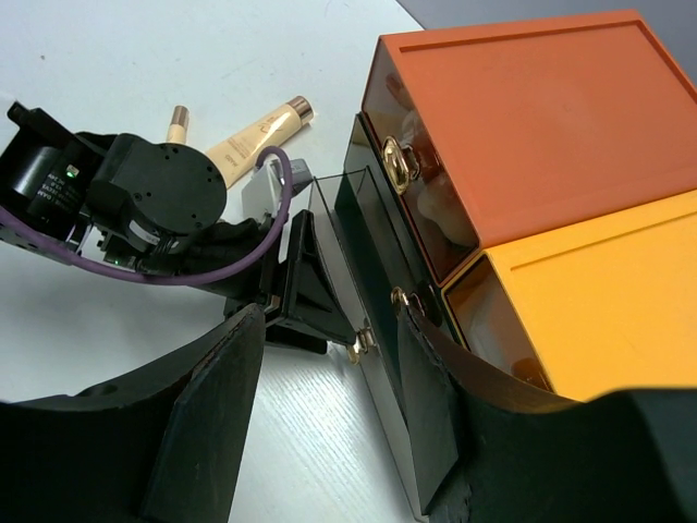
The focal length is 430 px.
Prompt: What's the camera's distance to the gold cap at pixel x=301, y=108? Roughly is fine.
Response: Its depth is about 20 inches.

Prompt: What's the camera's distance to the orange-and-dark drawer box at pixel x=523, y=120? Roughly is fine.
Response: Its depth is about 11 inches.

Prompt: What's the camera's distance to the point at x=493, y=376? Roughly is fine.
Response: Its depth is about 3 inches.

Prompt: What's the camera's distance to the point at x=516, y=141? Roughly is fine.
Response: Its depth is about 11 inches.

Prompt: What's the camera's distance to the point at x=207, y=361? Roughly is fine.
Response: Its depth is about 4 inches.

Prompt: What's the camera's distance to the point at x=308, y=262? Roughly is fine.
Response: Its depth is about 14 inches.

